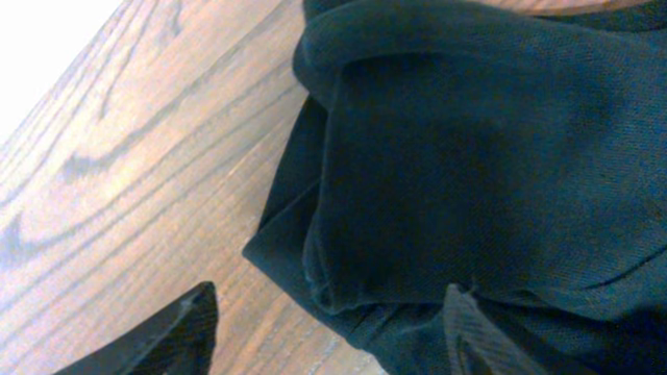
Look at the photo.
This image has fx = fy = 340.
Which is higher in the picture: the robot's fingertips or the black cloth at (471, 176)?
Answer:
The black cloth at (471, 176) is higher in the picture.
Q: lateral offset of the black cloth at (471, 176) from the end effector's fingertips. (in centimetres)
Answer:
Maybe 5.5 centimetres to the right.
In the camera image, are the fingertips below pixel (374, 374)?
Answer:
No.
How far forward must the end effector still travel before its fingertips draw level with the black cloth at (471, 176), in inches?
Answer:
2.0 inches or so.
